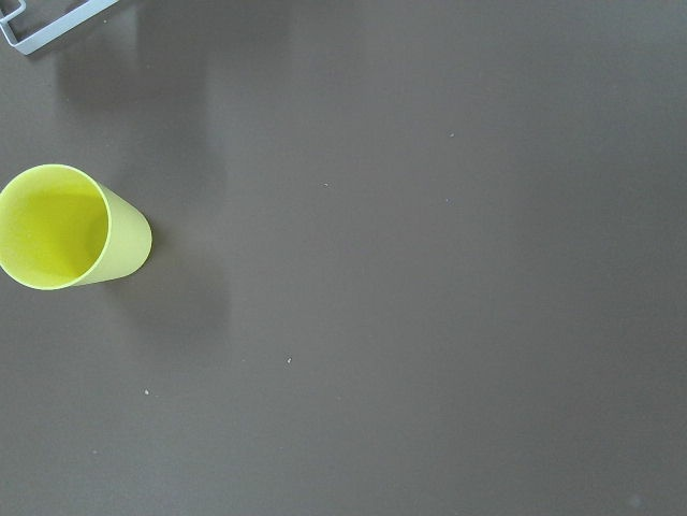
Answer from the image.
**Is the yellow cup at (69,226) in excess of 0.18 metres from the lens? (Y/N)**
Y

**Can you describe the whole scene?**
An open, yellow-green cup sits near the left edge of a dark grey surface, seen from above. Part of a light grey, frame-like object pokes into the top left corner. The rest of the surface is bare apart from a few tiny pale specks and some soft shadows.

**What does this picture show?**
It shows a yellow-green cup on a plain dark grey surface, with part of a light grey object in the top left corner.

